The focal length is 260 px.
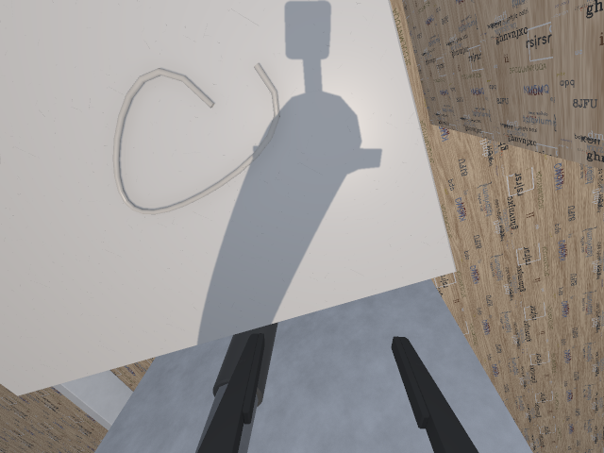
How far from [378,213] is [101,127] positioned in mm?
329

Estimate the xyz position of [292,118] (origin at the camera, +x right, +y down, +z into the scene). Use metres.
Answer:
(-0.010, -0.113, 0.276)

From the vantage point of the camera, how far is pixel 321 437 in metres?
0.47

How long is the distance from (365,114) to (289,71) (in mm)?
86

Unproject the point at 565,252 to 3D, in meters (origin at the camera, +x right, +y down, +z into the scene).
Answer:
(1.269, 0.125, 1.274)

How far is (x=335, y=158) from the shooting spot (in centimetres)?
29.1

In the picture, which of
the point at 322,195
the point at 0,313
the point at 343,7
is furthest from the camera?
the point at 0,313

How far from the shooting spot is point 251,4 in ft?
0.78

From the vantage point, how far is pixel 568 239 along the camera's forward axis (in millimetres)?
1243

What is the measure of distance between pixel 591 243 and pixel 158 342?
179.2cm

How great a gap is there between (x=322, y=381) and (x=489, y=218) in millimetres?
1124

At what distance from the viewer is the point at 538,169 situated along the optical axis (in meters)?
1.12

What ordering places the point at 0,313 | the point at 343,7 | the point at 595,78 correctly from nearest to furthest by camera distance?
1. the point at 343,7
2. the point at 595,78
3. the point at 0,313

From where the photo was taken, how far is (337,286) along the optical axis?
36.8 cm

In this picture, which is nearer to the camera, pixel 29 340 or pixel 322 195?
pixel 322 195

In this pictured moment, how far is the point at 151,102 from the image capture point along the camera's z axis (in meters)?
0.28

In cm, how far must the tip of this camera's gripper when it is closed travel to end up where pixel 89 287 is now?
44.5

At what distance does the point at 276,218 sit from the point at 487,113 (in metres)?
0.65

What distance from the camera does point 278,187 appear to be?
310 mm

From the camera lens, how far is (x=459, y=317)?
1497 mm

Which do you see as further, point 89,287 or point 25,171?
point 89,287

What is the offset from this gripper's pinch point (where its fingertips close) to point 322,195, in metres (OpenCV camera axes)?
(0.013, -0.084, 0.198)

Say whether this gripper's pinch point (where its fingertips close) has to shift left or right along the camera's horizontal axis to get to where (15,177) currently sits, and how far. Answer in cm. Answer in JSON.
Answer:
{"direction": "left", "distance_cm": 36.8}

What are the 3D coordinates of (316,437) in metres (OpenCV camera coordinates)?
(0.026, 0.373, 0.468)

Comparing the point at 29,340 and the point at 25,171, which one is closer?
the point at 25,171

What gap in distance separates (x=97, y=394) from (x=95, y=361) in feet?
6.30

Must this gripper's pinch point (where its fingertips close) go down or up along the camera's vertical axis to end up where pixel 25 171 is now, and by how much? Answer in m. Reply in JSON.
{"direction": "up", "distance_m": 0.116}
